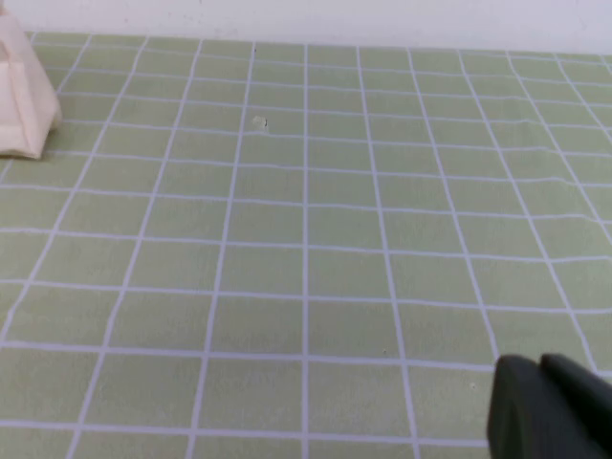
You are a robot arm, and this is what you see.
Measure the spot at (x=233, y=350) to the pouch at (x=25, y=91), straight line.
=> 198 millimetres
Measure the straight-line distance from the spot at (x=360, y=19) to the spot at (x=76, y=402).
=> 406 millimetres
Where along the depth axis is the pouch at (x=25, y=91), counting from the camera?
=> 336 millimetres
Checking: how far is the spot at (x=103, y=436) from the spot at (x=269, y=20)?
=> 390 millimetres
